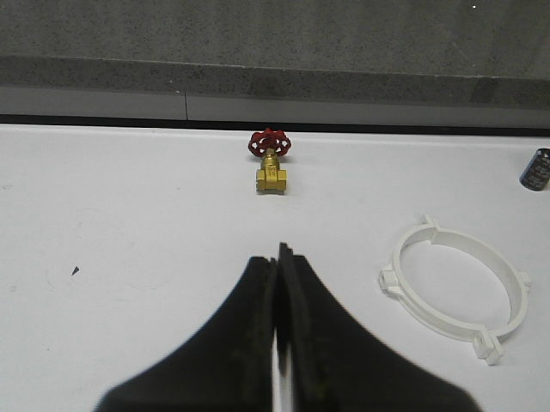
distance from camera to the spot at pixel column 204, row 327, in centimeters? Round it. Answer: The spot at pixel column 204, row 327 appears at a camera distance of 8 centimeters.
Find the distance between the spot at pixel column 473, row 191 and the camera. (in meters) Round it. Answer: The estimated depth of the spot at pixel column 473, row 191 from the camera is 0.52 meters.
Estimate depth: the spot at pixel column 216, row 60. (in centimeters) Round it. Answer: The range from the camera to the spot at pixel column 216, row 60 is 52 centimeters.
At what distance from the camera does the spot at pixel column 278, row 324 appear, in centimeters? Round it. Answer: The z-distance from the camera to the spot at pixel column 278, row 324 is 11 centimeters.
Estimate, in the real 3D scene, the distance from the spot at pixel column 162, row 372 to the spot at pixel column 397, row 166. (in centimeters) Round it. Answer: Measured in 3D, the distance from the spot at pixel column 162, row 372 to the spot at pixel column 397, row 166 is 52 centimeters.
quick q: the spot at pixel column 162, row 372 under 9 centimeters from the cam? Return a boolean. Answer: true
